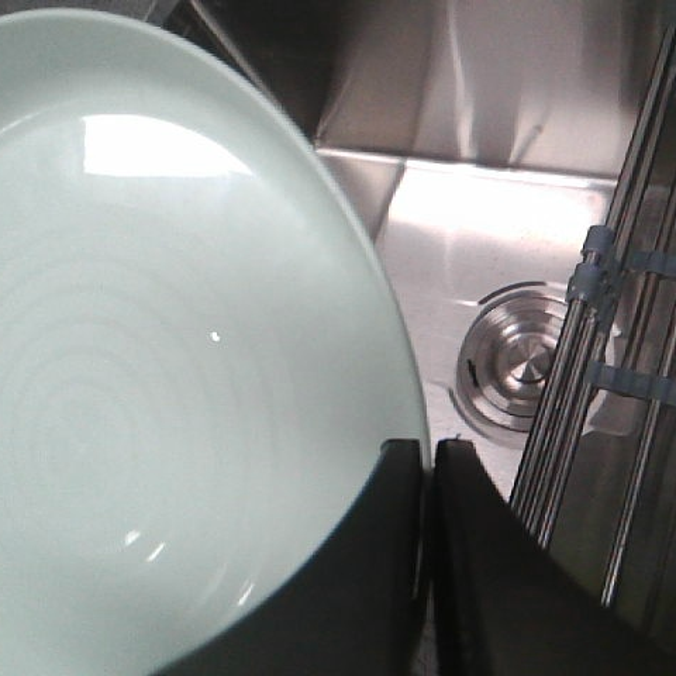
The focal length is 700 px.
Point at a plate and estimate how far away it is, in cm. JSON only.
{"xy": [197, 366], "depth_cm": 14.7}
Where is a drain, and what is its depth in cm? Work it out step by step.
Location: (510, 341)
Opposite edges: (480, 432), (529, 285)
Size in pixels = sqrt((529 - 480)**2 + (432 - 285)**2) = 155 px
Physical size ~ 12.2 cm
Distance = focal length * physical size / size in pixels = 700 * 12.2 / 155 = 55.1 cm
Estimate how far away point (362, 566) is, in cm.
7.8
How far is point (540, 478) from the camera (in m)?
0.308
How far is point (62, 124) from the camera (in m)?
0.160
